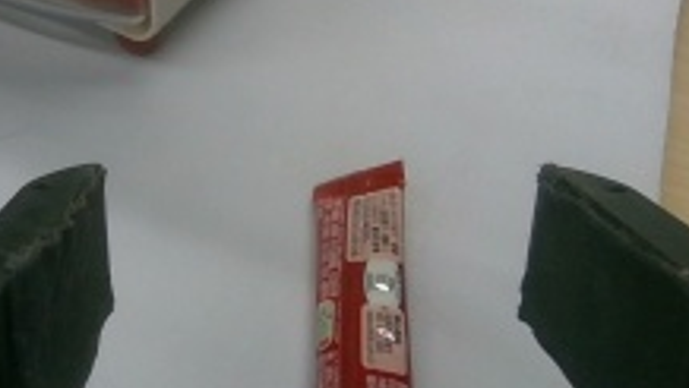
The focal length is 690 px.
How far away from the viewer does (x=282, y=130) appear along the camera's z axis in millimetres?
224

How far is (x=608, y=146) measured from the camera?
0.24 meters

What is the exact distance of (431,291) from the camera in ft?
0.62

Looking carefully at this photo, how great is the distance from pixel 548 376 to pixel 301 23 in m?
0.16

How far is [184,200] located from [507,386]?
0.327 ft

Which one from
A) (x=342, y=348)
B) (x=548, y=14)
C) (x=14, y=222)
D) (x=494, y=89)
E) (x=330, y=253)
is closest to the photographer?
(x=14, y=222)

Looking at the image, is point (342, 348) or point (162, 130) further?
point (162, 130)

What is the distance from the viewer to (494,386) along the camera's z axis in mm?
175

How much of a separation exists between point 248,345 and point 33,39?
0.485 feet

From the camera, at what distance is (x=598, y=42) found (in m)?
0.28

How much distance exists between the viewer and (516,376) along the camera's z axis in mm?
177

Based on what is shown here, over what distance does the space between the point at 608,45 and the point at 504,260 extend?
0.12 m

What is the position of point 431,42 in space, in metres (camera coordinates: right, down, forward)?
(0.033, -0.059, 0.268)

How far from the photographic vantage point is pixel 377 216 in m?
0.19

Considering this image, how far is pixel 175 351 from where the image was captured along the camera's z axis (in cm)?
16.7

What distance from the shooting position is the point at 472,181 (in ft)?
0.72

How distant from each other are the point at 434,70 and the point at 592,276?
0.18 metres

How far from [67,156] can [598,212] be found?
0.537 ft

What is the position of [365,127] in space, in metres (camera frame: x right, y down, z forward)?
(0.006, -0.022, 0.230)

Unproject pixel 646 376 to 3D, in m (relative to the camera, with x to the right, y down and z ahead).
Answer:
(0.032, 0.020, 0.080)

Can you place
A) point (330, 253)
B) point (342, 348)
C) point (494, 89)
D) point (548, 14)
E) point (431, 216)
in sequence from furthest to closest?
point (548, 14)
point (494, 89)
point (431, 216)
point (330, 253)
point (342, 348)

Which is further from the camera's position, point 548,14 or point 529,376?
point 548,14
